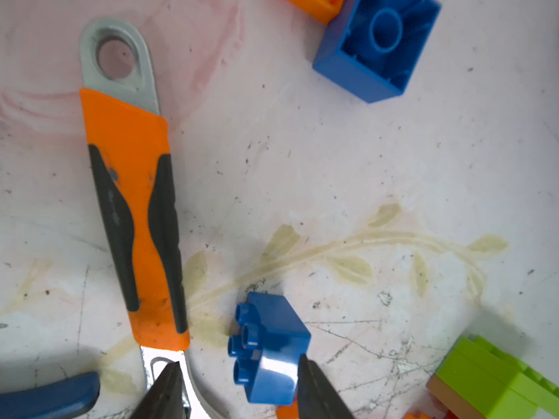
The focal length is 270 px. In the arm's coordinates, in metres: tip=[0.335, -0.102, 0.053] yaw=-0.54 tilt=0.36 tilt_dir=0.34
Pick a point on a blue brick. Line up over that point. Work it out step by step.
Blue brick: pixel (278, 336)
Where the gripper would land: (222, 320)
Offset right in the image ~ 0.017 m
Offset up in the image ~ 0.009 m, ignoring height (the point only appears below the landing spot because of the viewpoint)
Image right, in the arm's axes = (cos(yaw), sin(yaw)) = (cos(-0.54), sin(-0.54)) = (0.858, -0.514)
Image up, in the arm's axes = (-sin(yaw), cos(yaw)) = (0.514, 0.858)
Move = offset right * image right + offset up * image up = 0.017 * (0.858, -0.514) + 0.009 * (0.514, 0.858) = (0.019, -0.001) m
New position = tip + move = (0.335, -0.102) + (0.019, -0.001) = (0.354, -0.103) m
Length of the move = sqrt(0.019**2 + (-0.001)**2) = 0.019 m
Lined up before the move (within 0.02 m)? 0.019 < 0.02, so yes
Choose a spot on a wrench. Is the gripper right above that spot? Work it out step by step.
Wrench: pixel (132, 201)
Where the gripper would land: (222, 320)
Offset right in the image ~ -0.035 m
Offset up in the image ~ 0.058 m
Image right, in the arm's axes = (cos(yaw), sin(yaw)) = (cos(-0.54), sin(-0.54)) = (0.858, -0.514)
Image up, in the arm's axes = (-sin(yaw), cos(yaw)) = (0.514, 0.858)
Move = offset right * image right + offset up * image up = -0.035 * (0.858, -0.514) + 0.058 * (0.514, 0.858) = (0.000, 0.068) m
New position = tip + move = (0.335, -0.102) + (0.000, 0.068) = (0.335, -0.034) m
Length of the move = sqrt(0.000**2 + 0.068**2) = 0.068 m
Lined up (within 0.02 m)? 0.068 >= 0.02, so no
